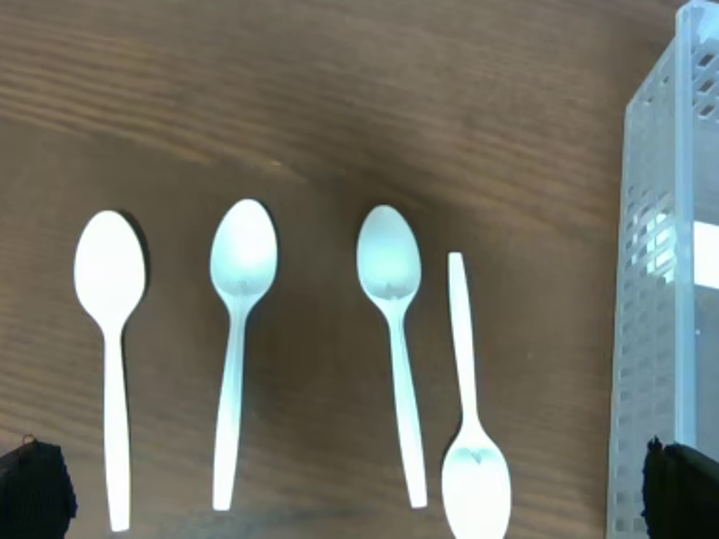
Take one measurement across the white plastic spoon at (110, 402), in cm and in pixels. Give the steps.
Physical size ~ 16.8 cm
Edges: (110, 211), (110, 528)
Size in the image = 528 - 211 = 317 px
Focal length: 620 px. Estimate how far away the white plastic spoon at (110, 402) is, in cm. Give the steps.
Distance from the camera = focal length * physical size / size in the image = 620 * 16.8 / 317 = 32.9 cm
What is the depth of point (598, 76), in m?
0.443
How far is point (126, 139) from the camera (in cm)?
38.1
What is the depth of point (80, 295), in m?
0.336
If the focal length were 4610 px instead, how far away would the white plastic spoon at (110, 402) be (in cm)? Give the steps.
Distance from the camera = focal length * physical size / size in the image = 4610 * 16.8 / 317 = 244.3 cm
